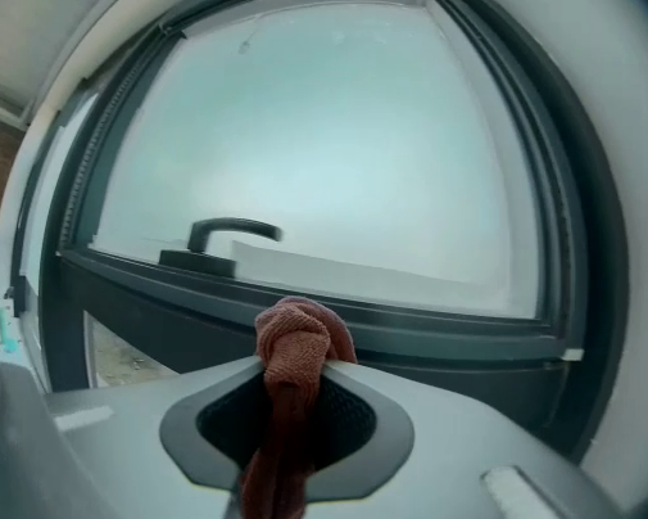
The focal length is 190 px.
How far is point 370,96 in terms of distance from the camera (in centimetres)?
23.9

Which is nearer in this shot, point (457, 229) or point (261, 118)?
point (457, 229)

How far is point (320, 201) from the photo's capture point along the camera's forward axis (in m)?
0.226

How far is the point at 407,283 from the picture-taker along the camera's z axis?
0.675ft

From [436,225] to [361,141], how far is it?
0.138 metres

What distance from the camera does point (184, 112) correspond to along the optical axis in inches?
10.92

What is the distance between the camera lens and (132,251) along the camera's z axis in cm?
25.1

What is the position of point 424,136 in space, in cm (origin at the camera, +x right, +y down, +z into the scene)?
(13.7, -16.1, 22.5)

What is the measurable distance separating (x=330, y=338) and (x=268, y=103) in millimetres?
340

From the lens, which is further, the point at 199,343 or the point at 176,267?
the point at 176,267

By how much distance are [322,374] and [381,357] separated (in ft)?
0.244

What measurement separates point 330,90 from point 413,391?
0.357m

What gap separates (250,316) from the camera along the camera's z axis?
141 mm

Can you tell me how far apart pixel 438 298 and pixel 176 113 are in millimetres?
558

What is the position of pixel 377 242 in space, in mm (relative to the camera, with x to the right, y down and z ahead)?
(60, -19, 214)

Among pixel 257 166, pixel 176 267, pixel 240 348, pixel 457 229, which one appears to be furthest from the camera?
pixel 257 166

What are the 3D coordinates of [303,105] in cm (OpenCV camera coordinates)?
(-2.4, -22.9, 24.6)

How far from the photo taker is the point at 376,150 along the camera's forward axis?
228 mm

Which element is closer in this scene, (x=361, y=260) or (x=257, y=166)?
(x=361, y=260)

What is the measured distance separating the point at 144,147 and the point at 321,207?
43.1 centimetres

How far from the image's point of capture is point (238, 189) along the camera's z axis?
0.780 ft

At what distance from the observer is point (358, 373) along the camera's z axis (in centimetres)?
8.1

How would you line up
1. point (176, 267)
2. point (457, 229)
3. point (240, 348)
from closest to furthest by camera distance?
point (240, 348) < point (176, 267) < point (457, 229)
